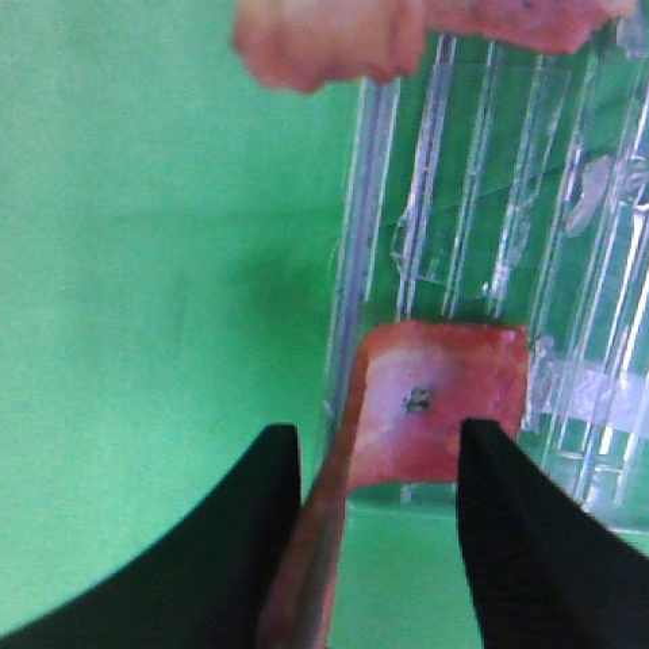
Measure the sideways offset of the bacon strip at pixel <440, 407> from the jaws. (Unit: meters)
Answer:
Right: 0.016 m
Along the line the hand is pointing, how far ahead of the fingertips does the bacon strip at pixel <440, 407> lie? (Unit: meters)
Answer:
0.041 m
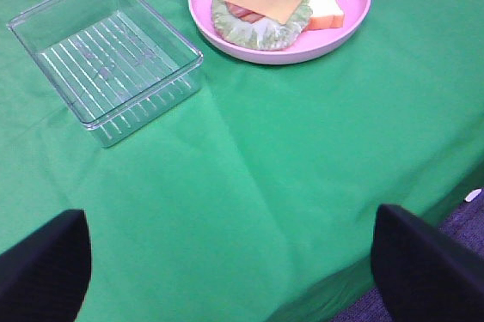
Measure the sideways offset of the tray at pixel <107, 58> from the jaws. (Unit: meters)
Answer:
Left: 0.135 m
Along the line the hand is pointing, how far ahead of the fingertips does the tray lie? (Unit: meters)
Answer:
0.383 m
